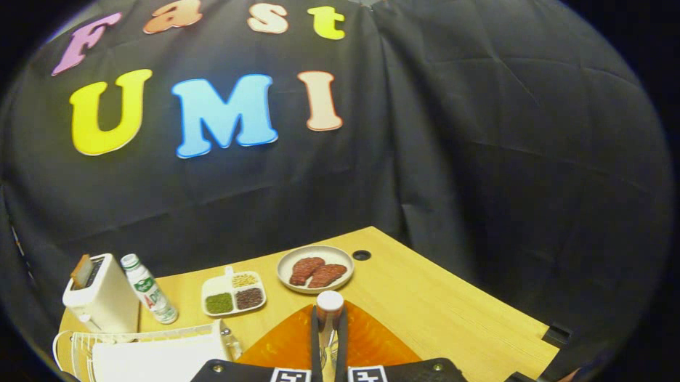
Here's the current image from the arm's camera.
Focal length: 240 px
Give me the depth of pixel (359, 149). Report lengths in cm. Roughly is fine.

roughly 104 cm

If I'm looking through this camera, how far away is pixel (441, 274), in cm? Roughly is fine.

roughly 49 cm

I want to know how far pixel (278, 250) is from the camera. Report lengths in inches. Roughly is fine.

roughly 34 in

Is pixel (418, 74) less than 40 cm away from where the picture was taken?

nope

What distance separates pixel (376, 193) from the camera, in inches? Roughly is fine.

roughly 43 in

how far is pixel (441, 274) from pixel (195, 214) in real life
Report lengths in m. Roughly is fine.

roughly 0.75 m

